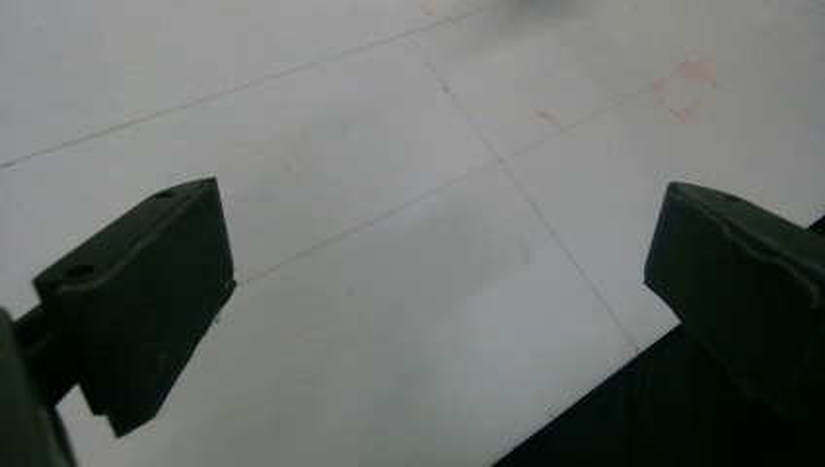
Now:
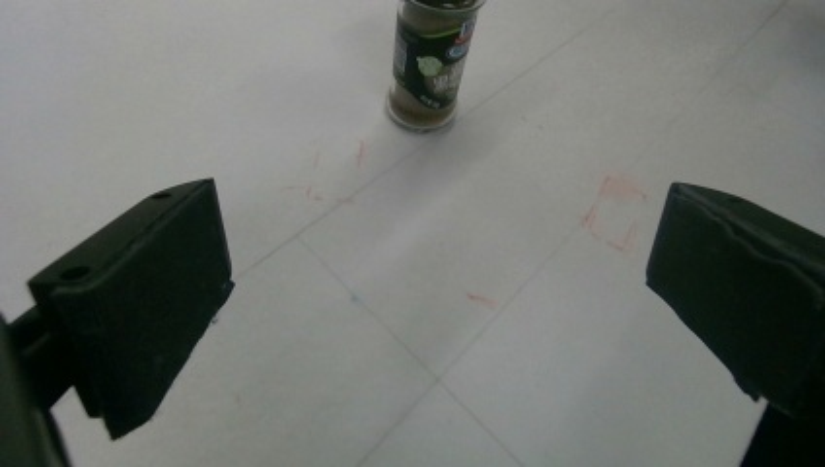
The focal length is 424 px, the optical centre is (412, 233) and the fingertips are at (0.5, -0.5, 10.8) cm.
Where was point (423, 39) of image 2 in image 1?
out of view
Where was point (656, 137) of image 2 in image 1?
[745, 41]
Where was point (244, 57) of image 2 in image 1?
out of view
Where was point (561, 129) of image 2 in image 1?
[655, 13]
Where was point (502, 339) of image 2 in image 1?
[559, 149]
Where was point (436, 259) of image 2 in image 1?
[519, 80]
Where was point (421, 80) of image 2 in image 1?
out of view
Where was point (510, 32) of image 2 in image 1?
out of view
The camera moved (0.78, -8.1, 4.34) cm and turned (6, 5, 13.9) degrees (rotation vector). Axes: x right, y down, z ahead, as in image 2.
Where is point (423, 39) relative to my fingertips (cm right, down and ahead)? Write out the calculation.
Match in image 1: out of view, so can't triangulate
Estimated depth ≈ 19.5 cm
Right of the camera = (x - centre x) · depth / focal length = (423 - 412) · 19.5 / 424 = 0.5 cm
Down from the camera = (y - centre y) · depth / focal length = (39 - 233) · 19.5 / 424 = -8.9 cm
Offset = (right, down, depth) - fingertips = (0.5, -8.9, 19.5) - (0.5, -0.5, 10.8) = (0.0, -8.4, 8.7) cm
Between the fingers? no
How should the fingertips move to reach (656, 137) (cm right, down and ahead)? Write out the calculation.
Match in image 1: (745, 41)
Lens distortion: small
Without the rotation = (745, 41) rotated by (-6, -5, -13.9) degrees = (632, 39)
Disparity in y = 39 - 137 = -98 px
Pixels from centre = 39 - 233 = -194 px
Depth = (focal length · move down - pixels from centre · move ahead) / disparity = (424 · (-8.1) - (-194) · 4.34) / (-98) = (-3434.4 - (-841.96)) / (-98) = -2592.44 / (-98) = 26.5 cm
Right of the camera ≈ 15.4 cm
Down from the camera ≈ -6.1 cm
Offset = (right, down, depth) - fingertips = (15.4, -6.1, 26.5) - (0.5, -0.5, 10.8) = (14.9, -5.6, 15.7) cm
Between the fingers? no
